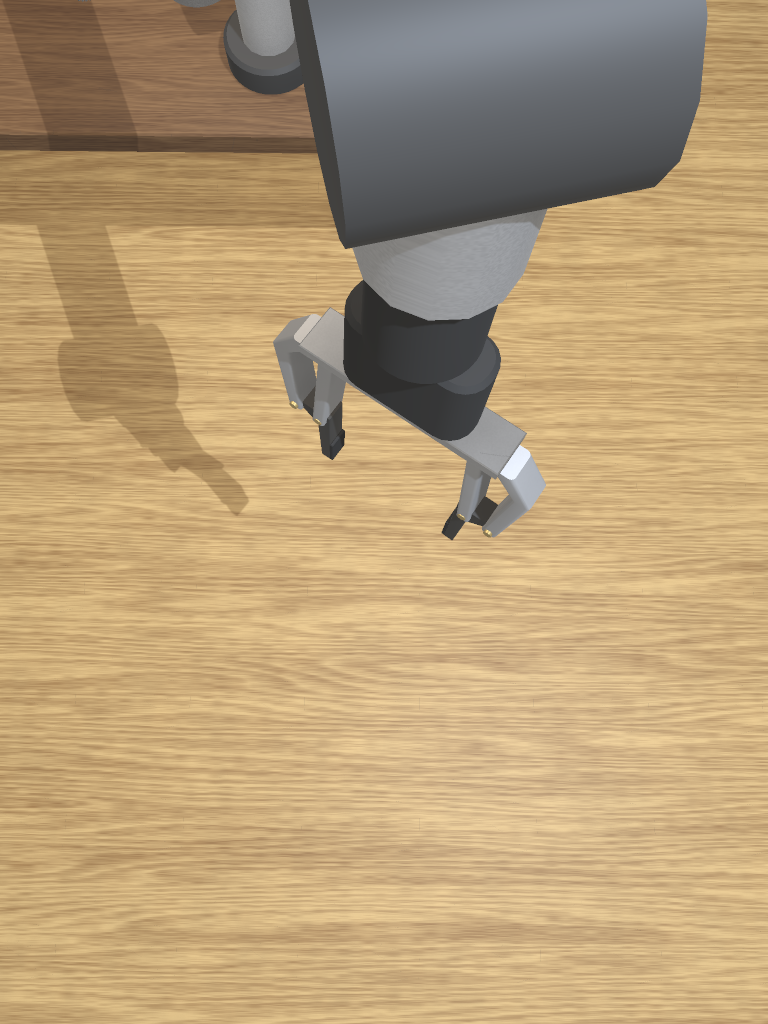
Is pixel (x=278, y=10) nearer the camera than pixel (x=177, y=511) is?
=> yes
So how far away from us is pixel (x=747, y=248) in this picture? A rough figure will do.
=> 1513 mm
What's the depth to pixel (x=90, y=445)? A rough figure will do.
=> 1436 mm
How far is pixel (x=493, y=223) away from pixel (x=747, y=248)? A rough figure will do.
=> 1484 mm
